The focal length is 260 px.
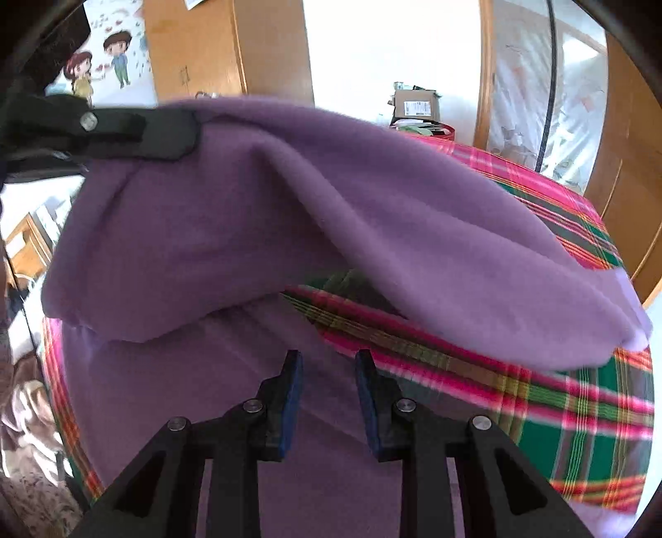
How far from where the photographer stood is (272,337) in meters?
0.17

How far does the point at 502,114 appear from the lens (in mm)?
1123

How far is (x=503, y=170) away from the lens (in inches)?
15.51

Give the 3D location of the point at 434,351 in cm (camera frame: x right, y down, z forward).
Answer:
(7.6, 4.5, 17.0)

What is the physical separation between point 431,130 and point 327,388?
133.6 centimetres

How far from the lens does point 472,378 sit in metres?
0.15

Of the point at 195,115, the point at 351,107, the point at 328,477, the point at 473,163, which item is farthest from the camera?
the point at 351,107

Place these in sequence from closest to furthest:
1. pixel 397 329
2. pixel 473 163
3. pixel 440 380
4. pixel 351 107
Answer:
pixel 440 380
pixel 397 329
pixel 473 163
pixel 351 107

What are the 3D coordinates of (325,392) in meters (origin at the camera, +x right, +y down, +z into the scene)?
(-0.003, 0.060, 0.141)

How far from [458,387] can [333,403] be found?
0.09 metres

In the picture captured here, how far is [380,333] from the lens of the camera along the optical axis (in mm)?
184

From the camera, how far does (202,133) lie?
70mm

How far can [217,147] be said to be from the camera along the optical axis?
7.3 cm

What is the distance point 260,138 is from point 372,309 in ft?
0.50

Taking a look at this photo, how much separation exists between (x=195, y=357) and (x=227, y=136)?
0.15 metres

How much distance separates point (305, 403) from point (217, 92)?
1.51 m

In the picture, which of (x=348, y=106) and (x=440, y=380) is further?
(x=348, y=106)

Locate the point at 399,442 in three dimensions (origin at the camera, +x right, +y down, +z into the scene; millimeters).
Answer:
(21, 46, 65)

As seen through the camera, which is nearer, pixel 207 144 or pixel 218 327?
pixel 207 144

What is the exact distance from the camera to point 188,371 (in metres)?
0.16

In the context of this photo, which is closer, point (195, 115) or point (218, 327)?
point (195, 115)

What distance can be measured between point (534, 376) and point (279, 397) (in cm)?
18.8

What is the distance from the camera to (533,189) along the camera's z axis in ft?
1.14
